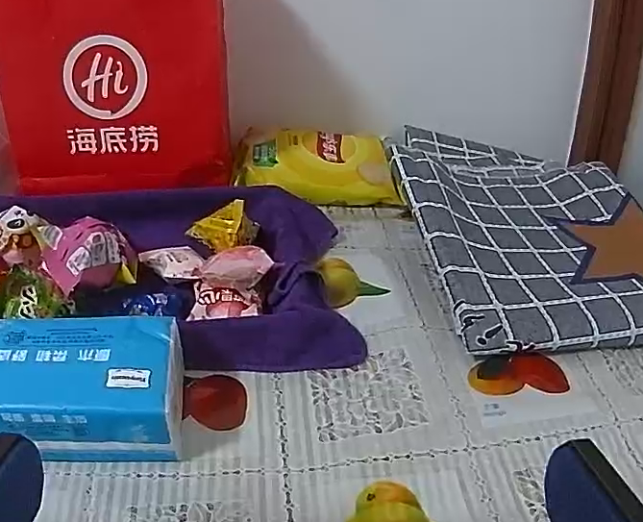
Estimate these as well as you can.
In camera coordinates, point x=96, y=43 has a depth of 49.2 cm.
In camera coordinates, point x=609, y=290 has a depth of 48.0 cm.
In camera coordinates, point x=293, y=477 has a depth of 35.2 cm.
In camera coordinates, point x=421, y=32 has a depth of 65.3 cm.
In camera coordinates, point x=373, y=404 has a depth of 40.4 cm.
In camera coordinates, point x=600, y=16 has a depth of 63.7 cm.
